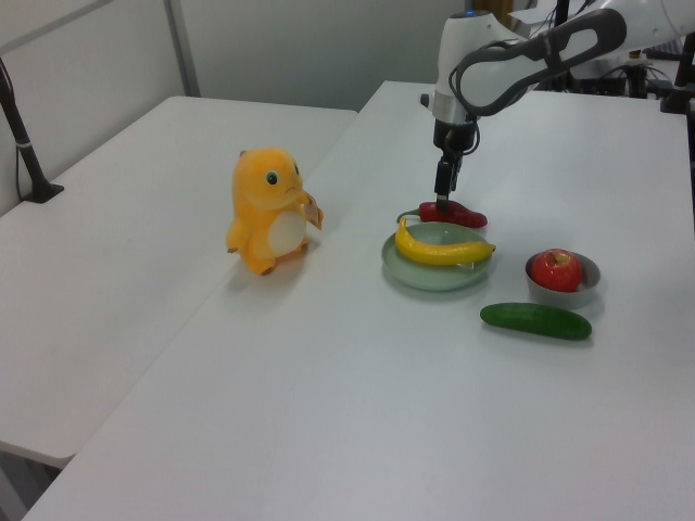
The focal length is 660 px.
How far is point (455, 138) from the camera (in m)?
1.181
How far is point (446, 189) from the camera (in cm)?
119.4
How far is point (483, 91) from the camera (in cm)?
100.8
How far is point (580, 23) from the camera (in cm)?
92.2
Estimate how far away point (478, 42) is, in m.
1.089
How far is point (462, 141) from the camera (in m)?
1.184
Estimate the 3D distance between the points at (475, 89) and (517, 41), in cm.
13.1
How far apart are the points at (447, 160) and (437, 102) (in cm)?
10.5
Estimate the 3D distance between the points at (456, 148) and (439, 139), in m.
0.035
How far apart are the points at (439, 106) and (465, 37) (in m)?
0.128
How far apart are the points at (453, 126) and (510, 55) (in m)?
0.242
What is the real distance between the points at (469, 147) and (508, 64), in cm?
23.4
